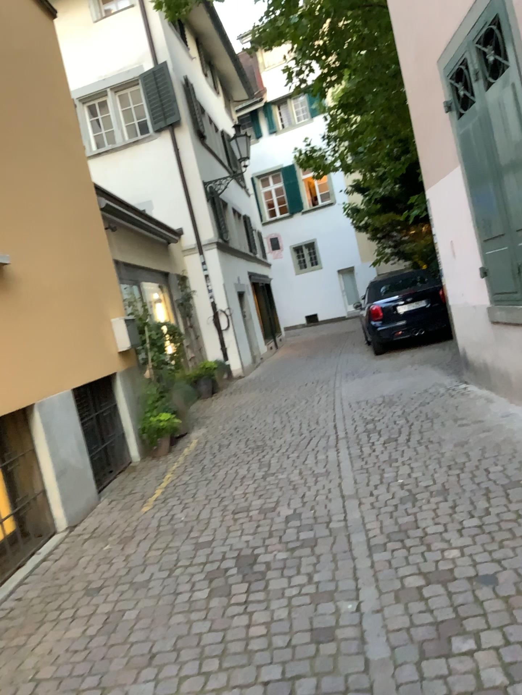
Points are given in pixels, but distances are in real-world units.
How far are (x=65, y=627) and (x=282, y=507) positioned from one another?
1547 millimetres

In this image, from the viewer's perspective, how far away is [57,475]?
439 cm

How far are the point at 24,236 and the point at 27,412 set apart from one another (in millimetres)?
1445

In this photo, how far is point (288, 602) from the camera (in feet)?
8.69

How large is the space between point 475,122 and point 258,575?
143 inches

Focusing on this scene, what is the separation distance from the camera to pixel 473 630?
2172mm

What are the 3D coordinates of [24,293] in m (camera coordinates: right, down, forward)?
(-1.76, -0.35, 4.37)

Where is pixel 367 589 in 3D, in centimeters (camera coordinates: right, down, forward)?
(48, 112, 262)

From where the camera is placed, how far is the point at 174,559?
3.40 metres

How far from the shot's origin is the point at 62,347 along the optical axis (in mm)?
4875

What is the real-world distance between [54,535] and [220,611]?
2.11 metres

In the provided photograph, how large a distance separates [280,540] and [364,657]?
1.25 metres

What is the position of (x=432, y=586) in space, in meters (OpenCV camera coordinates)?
(0.75, 1.07, 2.52)

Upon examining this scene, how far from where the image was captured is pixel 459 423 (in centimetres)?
485

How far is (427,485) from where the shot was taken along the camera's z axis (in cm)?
366

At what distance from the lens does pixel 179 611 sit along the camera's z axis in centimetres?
278

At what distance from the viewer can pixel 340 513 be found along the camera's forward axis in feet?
11.7
